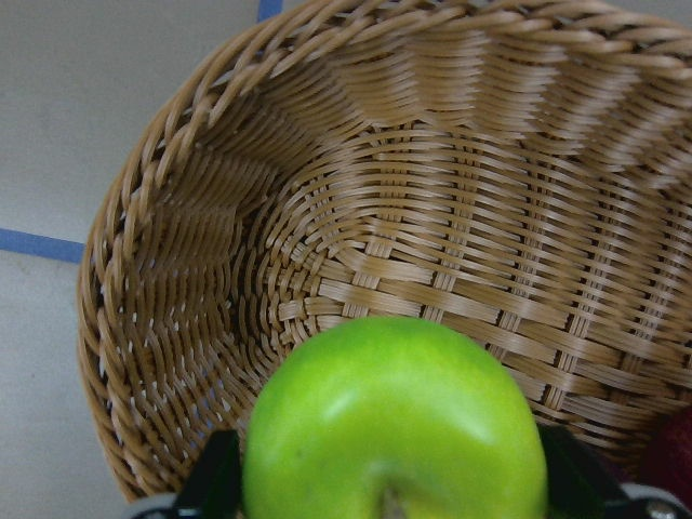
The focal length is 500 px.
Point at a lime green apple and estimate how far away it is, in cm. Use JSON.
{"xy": [387, 416], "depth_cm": 12.6}
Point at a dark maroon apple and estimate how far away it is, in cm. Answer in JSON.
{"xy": [666, 460], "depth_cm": 20.7}
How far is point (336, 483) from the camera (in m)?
0.128
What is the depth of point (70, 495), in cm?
24.7
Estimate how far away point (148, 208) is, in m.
0.161
